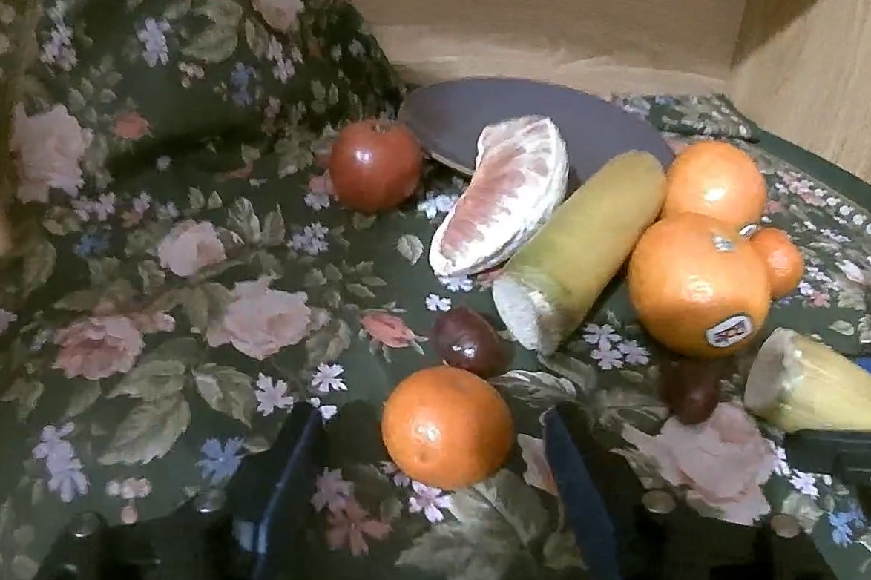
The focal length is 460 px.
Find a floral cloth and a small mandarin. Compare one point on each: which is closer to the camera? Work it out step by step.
Floral cloth: at (138, 336), depth ≈ 14.4 cm
Small mandarin: at (447, 426), depth ≈ 10.4 cm
Compare the depths: 10.4 < 14.4
Closer: small mandarin
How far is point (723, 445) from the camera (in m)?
0.129
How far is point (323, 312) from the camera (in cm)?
16.9
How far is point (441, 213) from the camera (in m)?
0.233
